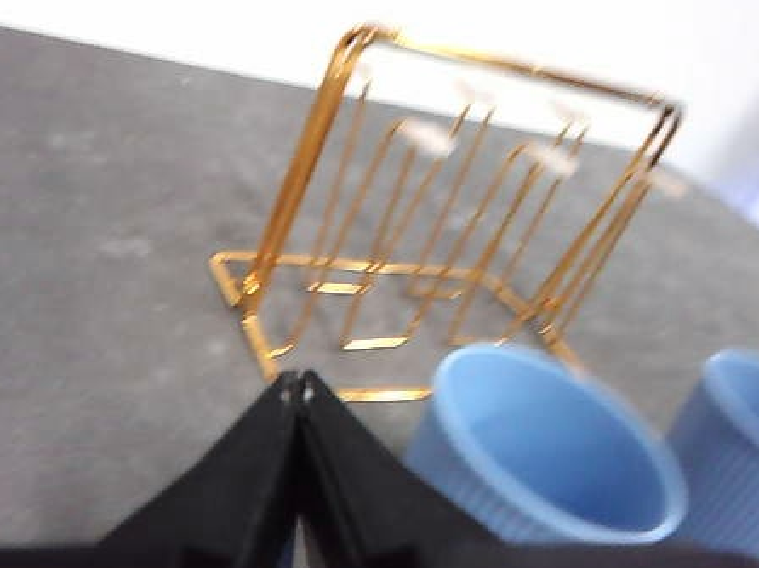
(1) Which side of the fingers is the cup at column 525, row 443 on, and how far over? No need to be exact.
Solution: 9 centimetres to the right
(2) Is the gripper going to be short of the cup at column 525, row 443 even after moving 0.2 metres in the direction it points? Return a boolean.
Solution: false
